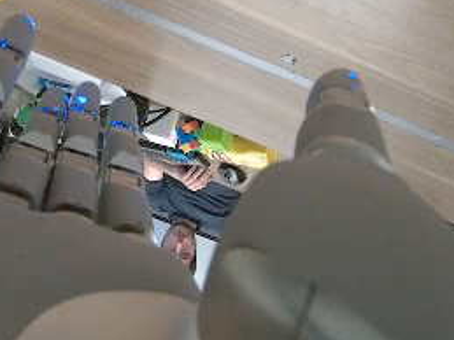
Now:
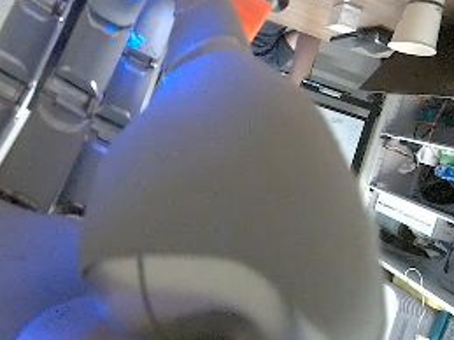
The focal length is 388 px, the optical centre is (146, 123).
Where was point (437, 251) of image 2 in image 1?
out of view
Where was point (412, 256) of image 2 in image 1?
out of view
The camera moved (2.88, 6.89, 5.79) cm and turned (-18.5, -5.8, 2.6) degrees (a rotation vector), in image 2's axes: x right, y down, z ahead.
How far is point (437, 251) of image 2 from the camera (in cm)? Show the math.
Match in image 1: out of view, so can't triangulate
Depth by eye ≈ 203.3 cm
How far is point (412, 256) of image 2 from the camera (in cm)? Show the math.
Match in image 1: out of view, so can't triangulate
Depth by eye ≈ 211.4 cm
